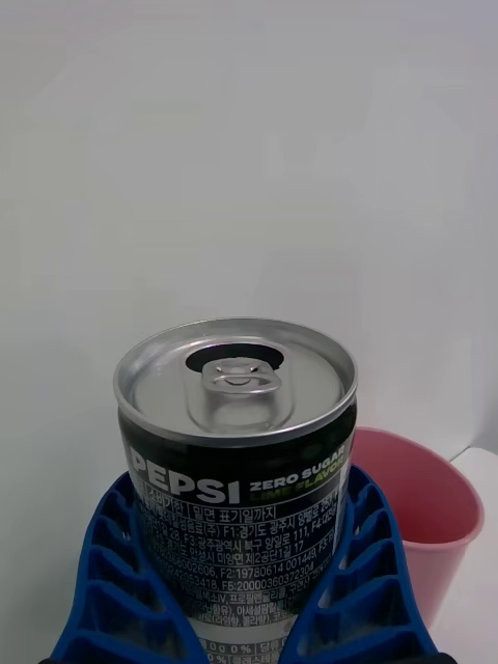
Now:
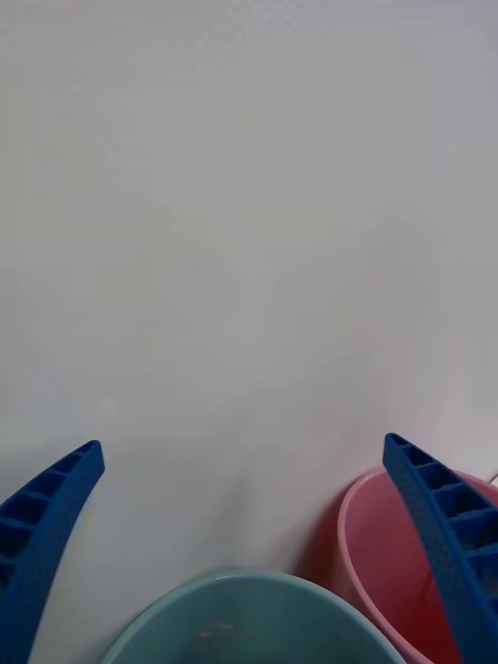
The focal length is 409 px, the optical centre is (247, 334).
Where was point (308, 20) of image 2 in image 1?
[291, 128]
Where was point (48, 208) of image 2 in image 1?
[159, 215]
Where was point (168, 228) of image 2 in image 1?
[212, 232]
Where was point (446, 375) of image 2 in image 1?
[384, 362]
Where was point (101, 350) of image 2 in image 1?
[170, 296]
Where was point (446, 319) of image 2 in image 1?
[381, 317]
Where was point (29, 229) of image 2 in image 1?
[149, 225]
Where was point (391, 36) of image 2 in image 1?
[338, 136]
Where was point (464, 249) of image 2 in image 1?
[392, 268]
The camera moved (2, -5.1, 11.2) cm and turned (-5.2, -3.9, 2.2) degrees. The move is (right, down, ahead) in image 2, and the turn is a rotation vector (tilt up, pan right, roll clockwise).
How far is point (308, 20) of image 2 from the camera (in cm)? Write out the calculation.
Same point in image 1: (291, 128)
Lens distortion: small
Corrected for the turn = (291, 128) rotated by (5.2, 3.9, -2.2) degrees = (313, 75)
Shift in y = 75 - 20 = 55 px
Pixels from centre = 75 - 334 = -259 px
Depth = (focal length × move down - pixels from centre × move ahead) / shift = (409 × (-5.1) - (-259) × 11.2) / 55 = (-2085.9 - (-2900.8)) / 55 = 814.9 / 55 = 14.8 cm
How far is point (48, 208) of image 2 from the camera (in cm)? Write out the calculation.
Same point in image 1: (159, 215)
Lens distortion: small
Corrected for the turn = (159, 215) rotated by (5.2, 3.9, -2.2) degrees = (180, 178)
Shift in x = 180 - 48 = 132 px
Pixels from centre = 180 - 247 = -67 px
Depth = (focal length × move right - pixels from centre × move ahead) / shift = (409 × 2 - (-67) × 11.2) / 132 = (818 - (-750.4)) / 132 = 1568.4 / 132 = 11.9 cm
